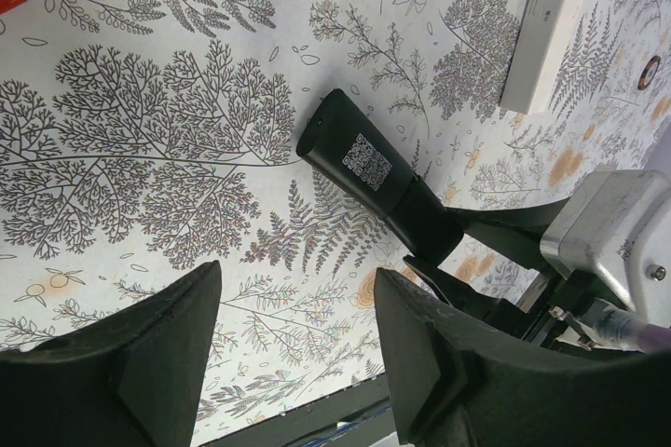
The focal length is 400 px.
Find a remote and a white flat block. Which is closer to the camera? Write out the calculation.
Remote: pixel (369, 172), depth ≈ 22.9 cm
White flat block: pixel (543, 47), depth ≈ 27.6 cm
Depths: 22.9 < 27.6
Closer: remote
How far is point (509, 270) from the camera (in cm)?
50.1
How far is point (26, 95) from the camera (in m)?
0.13
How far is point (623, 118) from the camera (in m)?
0.51
